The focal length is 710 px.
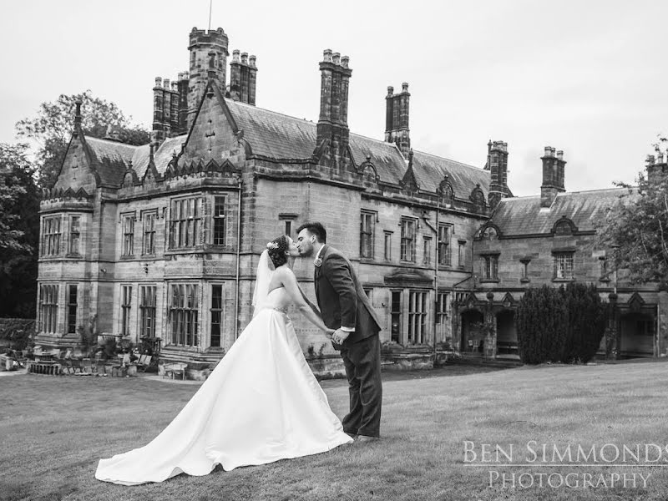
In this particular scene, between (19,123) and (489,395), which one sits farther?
(19,123)

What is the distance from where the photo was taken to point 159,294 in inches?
1277

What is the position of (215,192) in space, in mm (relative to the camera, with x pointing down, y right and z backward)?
(-2266, -4646, -27806)

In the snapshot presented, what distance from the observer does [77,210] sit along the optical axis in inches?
1371

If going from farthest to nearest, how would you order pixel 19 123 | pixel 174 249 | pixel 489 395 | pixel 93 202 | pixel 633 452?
1. pixel 19 123
2. pixel 93 202
3. pixel 174 249
4. pixel 489 395
5. pixel 633 452

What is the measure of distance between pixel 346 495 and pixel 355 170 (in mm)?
24038

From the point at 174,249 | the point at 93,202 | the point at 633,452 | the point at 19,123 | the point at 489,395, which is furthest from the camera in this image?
the point at 19,123

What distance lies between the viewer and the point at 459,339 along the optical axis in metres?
37.5

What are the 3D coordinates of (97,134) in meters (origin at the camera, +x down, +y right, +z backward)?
(-8.26, -16.78, -50.43)

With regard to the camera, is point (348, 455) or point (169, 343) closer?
point (348, 455)

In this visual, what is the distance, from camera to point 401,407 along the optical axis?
12.1 metres

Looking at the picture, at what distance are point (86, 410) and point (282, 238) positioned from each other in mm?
13824

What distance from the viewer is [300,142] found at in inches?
1230

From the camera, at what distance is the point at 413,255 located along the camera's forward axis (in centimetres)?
3525

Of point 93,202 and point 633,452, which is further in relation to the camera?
point 93,202

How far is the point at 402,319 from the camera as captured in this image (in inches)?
1336

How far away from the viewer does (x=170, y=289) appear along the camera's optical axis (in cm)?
2918

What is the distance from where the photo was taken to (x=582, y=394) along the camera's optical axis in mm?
12740

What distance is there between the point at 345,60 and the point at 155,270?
41.8 feet

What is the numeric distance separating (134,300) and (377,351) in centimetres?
2738

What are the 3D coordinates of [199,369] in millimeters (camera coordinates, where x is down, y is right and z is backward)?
(4619, -5203, -27646)

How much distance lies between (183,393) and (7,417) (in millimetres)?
6828

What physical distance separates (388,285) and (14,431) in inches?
877
